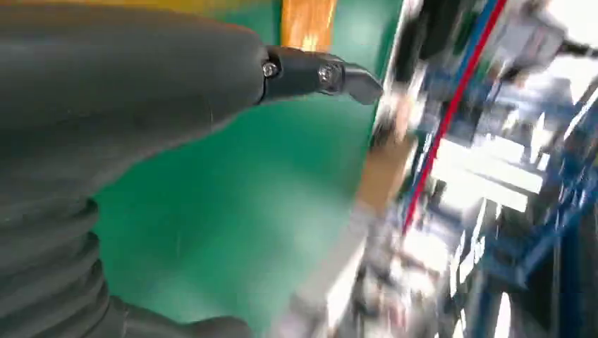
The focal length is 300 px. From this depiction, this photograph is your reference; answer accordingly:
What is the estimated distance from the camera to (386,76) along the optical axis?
758mm

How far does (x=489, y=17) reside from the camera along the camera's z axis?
1.65m

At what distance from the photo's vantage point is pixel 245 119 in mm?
383

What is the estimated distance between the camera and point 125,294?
329 millimetres

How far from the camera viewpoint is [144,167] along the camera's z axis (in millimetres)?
284

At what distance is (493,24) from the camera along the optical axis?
164.3 cm
